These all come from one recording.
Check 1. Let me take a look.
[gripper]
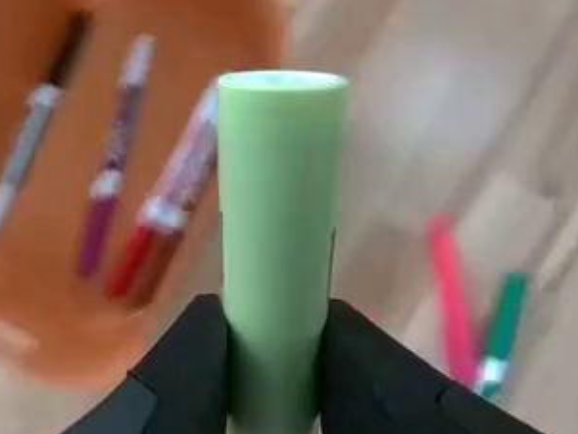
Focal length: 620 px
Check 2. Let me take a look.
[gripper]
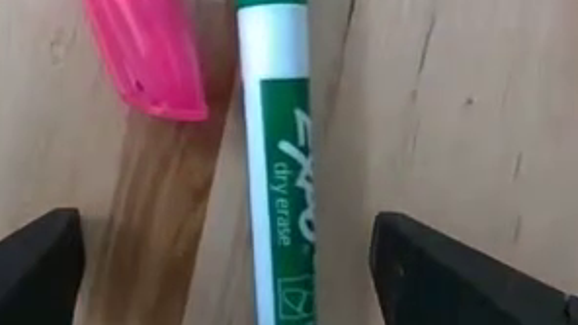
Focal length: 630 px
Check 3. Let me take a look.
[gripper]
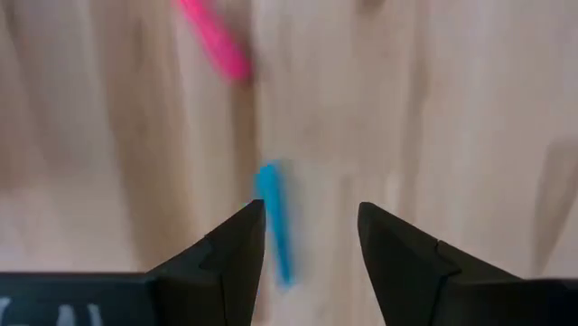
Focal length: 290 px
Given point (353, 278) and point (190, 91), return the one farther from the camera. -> Point (353, 278) is the farther one.
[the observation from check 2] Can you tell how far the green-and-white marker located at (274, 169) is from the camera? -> Somewhere near 10.0 centimetres.
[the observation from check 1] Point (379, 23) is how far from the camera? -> Depth: 34.9 centimetres.
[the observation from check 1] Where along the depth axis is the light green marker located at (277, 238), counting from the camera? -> Approximately 8.4 centimetres.
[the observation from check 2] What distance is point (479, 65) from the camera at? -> Roughly 11.7 centimetres.
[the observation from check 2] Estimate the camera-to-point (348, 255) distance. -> It's about 11.5 centimetres away.
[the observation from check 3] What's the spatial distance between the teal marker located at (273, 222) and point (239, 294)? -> Approximately 12.2 centimetres.
